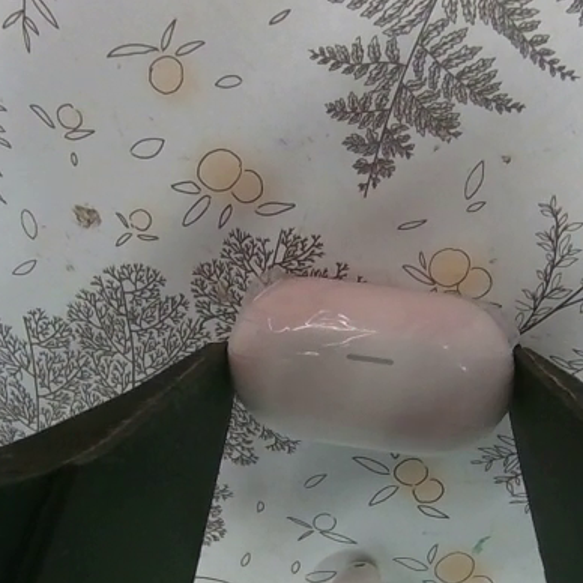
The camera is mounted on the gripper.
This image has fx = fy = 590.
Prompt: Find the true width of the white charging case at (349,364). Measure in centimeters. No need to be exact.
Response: Looks like 4 cm.

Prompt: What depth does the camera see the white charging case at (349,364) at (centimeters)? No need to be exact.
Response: Roughly 13 cm from the viewpoint.

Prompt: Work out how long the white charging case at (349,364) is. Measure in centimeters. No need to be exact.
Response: Looks like 7 cm.

